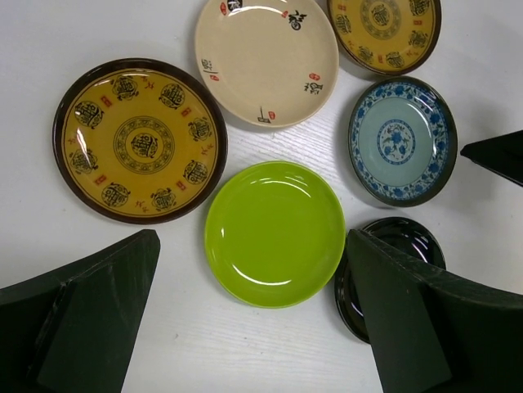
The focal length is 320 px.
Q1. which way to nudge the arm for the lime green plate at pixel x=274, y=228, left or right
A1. right

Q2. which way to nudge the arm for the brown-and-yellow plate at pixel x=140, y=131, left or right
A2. left

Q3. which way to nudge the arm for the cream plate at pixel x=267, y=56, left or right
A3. right

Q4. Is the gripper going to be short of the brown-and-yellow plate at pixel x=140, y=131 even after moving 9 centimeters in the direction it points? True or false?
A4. true

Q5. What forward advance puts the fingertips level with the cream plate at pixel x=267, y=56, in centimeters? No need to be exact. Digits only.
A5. 24

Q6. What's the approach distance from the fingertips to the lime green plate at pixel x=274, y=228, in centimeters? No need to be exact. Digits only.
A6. 11

